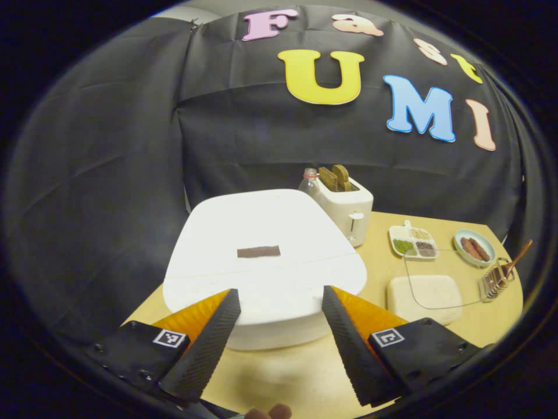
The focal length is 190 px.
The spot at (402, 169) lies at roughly 656 mm from the camera.
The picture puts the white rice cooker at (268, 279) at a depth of 185 mm.
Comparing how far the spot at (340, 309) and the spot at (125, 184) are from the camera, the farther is the spot at (125, 184).
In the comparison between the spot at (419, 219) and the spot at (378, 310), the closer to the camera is the spot at (378, 310).
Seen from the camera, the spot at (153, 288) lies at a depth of 670 mm.
